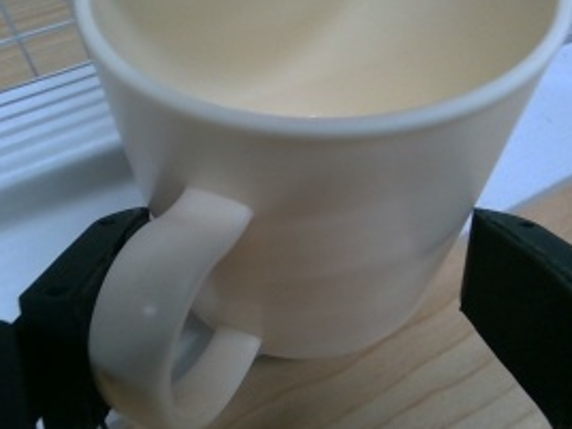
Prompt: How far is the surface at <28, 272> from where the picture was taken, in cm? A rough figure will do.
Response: 15 cm

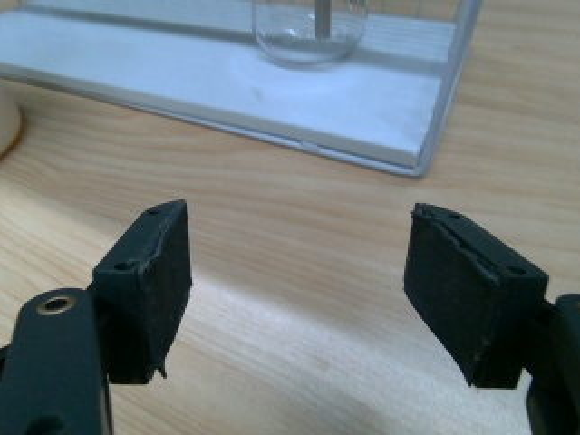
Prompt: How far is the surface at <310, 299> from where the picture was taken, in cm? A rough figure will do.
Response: 15 cm

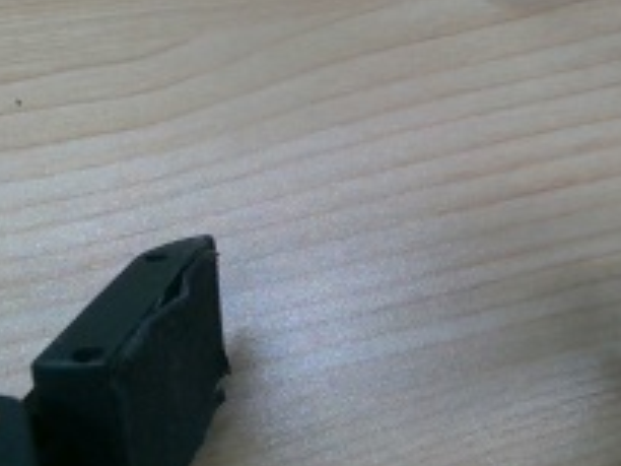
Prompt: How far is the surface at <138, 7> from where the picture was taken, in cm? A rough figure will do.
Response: 15 cm

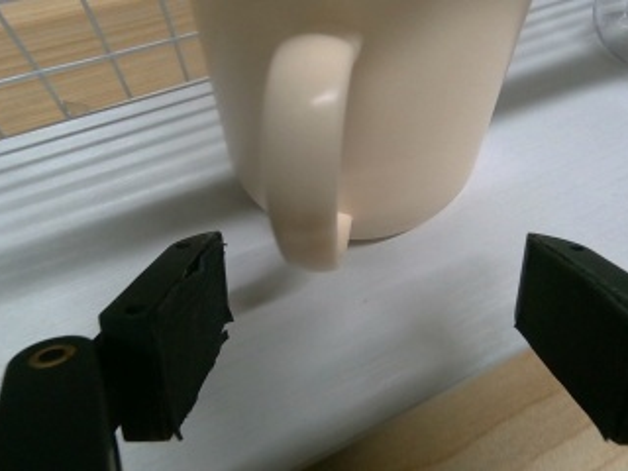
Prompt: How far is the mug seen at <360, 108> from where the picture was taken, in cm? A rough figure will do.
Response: 9 cm

